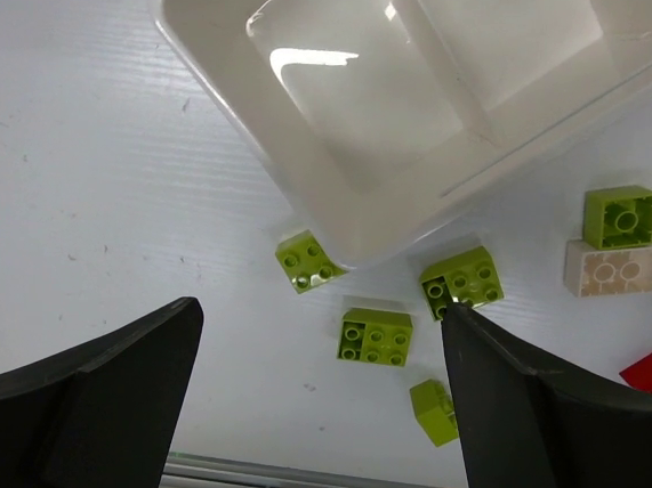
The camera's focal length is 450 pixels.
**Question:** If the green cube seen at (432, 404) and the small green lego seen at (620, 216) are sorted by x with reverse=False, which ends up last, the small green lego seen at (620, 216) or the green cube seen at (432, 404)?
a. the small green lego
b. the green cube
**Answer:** a

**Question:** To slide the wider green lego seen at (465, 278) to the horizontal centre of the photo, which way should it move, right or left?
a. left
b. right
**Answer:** a

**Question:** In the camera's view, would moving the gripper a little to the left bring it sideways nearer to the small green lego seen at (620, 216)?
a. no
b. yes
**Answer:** a

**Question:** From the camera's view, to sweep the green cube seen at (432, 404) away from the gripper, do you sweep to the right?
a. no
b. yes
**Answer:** b

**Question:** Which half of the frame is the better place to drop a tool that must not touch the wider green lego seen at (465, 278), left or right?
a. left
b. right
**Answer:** a

